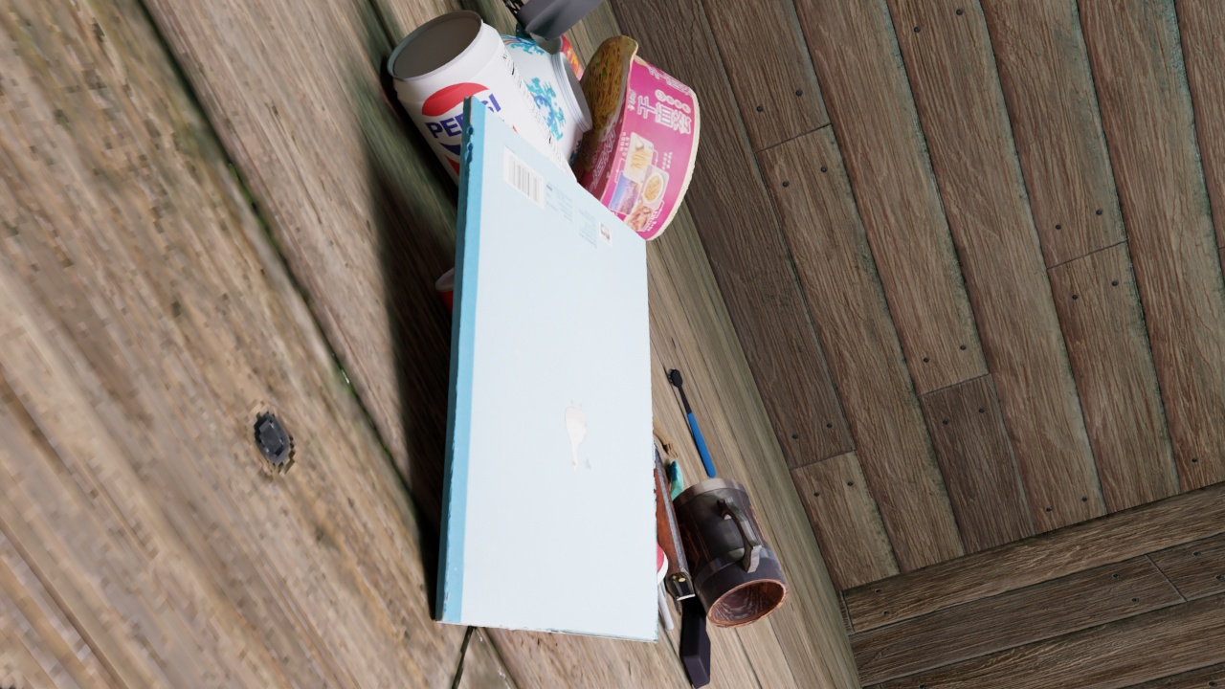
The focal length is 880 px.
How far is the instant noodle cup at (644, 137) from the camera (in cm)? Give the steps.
Opposite edges: (636, 41), (637, 233)
Real size across the view ≈ 16.5 cm
Apparent size = √((637 − 636)² + (233 − 41)²) = 192 px
Distance = focal length × real size ÷ apparent size = 880 × 16.5 ÷ 192 = 75.6 cm
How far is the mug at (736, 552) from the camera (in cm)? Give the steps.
Opposite edges: (696, 483), (756, 620)
Real size across the view ≈ 13.3 cm
Apparent size = √((756 − 696)² + (620 − 483)²) = 150 px
Distance = focal length × real size ÷ apparent size = 880 × 13.3 ÷ 150 = 78.0 cm
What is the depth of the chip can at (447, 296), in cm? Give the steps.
Opposite edges: (440, 275), (665, 575)
Real size across the view ≈ 21.5 cm
Apparent size = √((665 − 440)² + (575 − 275)²) = 375 px
Distance = focal length × real size ÷ apparent size = 880 × 21.5 ÷ 375 = 50.5 cm
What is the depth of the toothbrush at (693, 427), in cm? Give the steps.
Opposite edges: (671, 368), (715, 477)
Real size across the view ≈ 15.7 cm
Apparent size = √((715 − 671)² + (477 − 368)²) = 118 px
Distance = focal length × real size ÷ apparent size = 880 × 15.7 ÷ 118 = 117.1 cm
